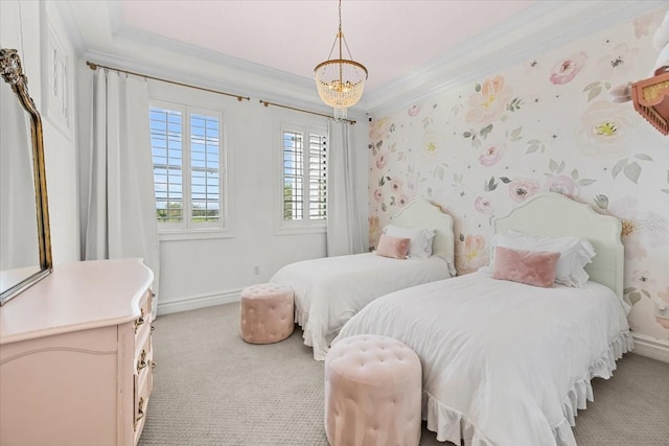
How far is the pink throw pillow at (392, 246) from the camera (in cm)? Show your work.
Edges: (377, 244), (409, 249)
Actual span ≈ 36.3 cm
Span in pixels = sqrt((409 - 377)^2 + (249 - 244)^2) = 32 px
Focal length ≈ 310 px
Distance from the camera = focal length * actual span / span in pixels = 310 * 36.3 / 32 = 351.7 cm
